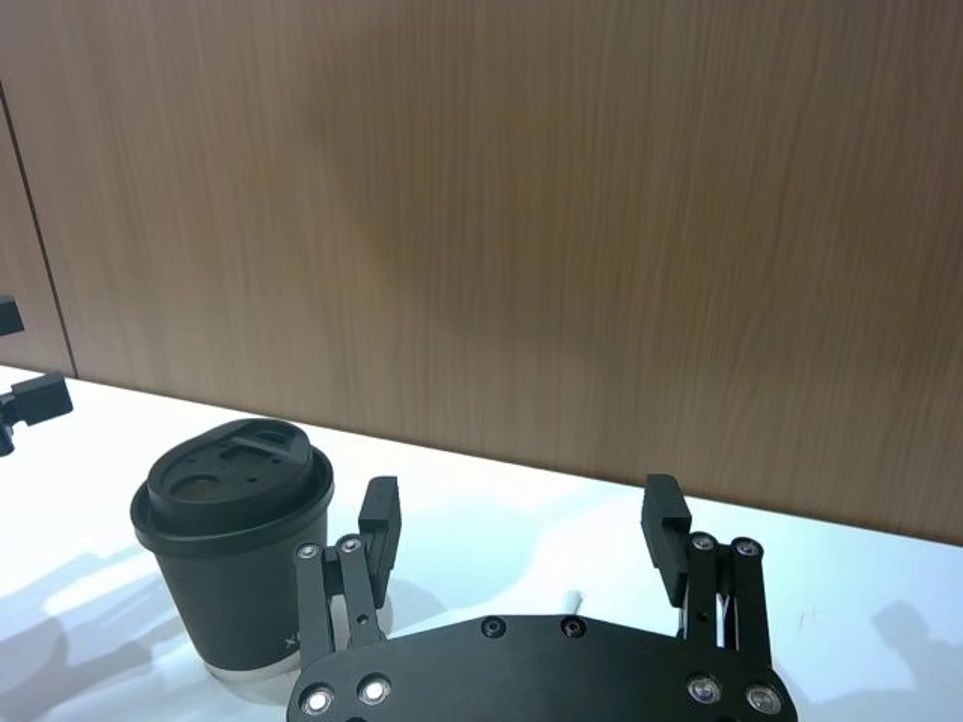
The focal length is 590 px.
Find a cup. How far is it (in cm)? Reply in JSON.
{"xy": [221, 510], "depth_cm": 24.1}
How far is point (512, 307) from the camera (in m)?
0.432
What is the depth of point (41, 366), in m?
0.639
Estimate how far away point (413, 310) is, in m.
0.461
